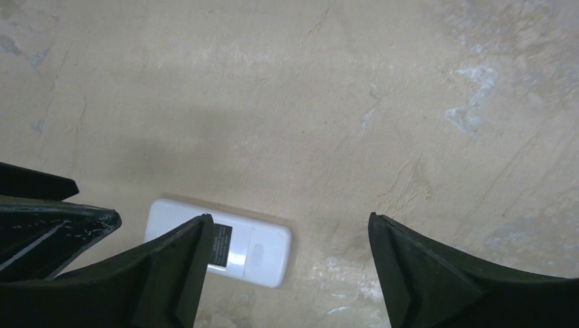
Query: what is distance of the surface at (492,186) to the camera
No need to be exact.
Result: 10 inches.
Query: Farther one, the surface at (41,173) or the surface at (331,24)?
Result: The surface at (331,24).
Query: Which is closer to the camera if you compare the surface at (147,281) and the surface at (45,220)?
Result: The surface at (147,281).
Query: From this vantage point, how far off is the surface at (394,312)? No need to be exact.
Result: 5 inches.
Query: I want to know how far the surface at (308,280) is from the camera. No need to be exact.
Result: 10 inches.
